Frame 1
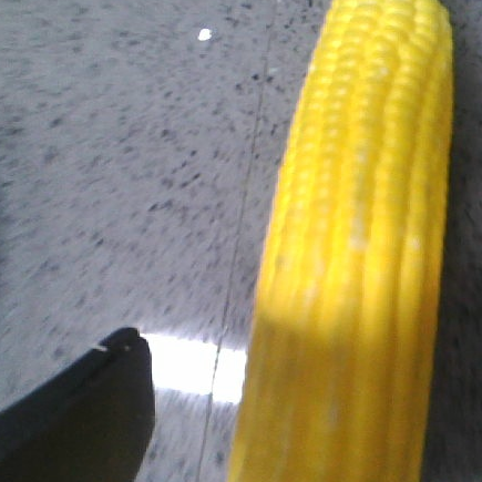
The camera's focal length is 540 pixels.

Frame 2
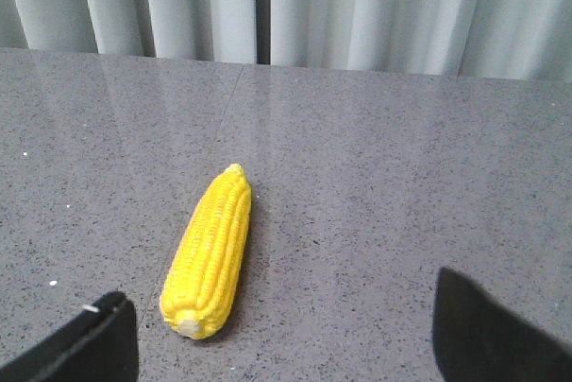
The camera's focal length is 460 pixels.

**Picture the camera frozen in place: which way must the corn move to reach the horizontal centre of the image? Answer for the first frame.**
left

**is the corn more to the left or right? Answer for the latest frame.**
left

